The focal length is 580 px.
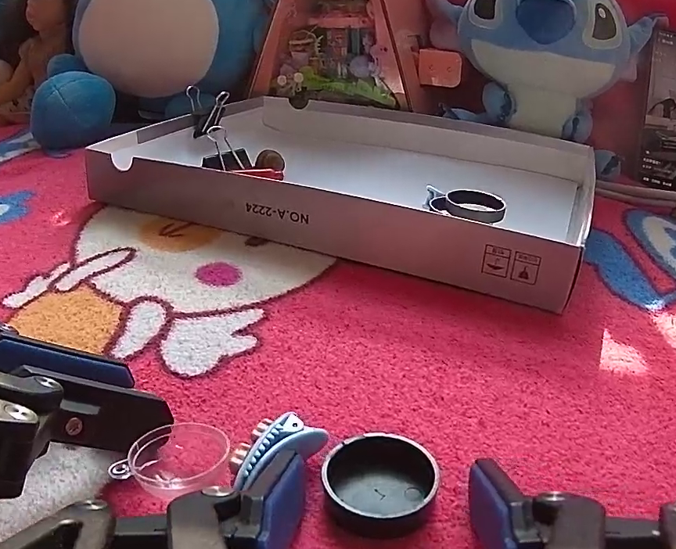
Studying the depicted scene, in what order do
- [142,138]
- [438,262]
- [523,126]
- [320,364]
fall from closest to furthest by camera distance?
1. [320,364]
2. [438,262]
3. [142,138]
4. [523,126]

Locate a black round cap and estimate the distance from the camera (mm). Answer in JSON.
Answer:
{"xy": [380, 483], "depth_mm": 160}

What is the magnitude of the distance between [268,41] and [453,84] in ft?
0.581

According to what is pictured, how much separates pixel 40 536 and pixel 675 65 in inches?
22.89

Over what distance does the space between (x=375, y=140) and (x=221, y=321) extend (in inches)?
11.78

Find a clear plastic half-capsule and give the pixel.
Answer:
(178, 456)

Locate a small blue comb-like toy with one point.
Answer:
(278, 443)

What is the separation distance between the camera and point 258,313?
24.9 cm

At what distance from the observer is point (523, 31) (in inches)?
16.59

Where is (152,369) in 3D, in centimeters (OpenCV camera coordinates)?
(-7.0, 3.5, 21.0)

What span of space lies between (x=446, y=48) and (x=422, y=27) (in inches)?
1.66

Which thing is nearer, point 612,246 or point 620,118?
point 612,246

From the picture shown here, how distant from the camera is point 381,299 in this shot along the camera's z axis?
26.4 centimetres

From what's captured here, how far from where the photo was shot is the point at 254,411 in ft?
0.642

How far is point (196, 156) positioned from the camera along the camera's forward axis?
0.439 m

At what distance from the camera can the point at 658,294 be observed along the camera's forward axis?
0.915 ft

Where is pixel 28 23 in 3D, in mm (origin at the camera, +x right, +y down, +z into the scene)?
(-373, -306, 583)

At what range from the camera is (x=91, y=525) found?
0.078m

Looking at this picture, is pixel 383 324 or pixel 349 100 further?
pixel 349 100

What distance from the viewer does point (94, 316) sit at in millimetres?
240
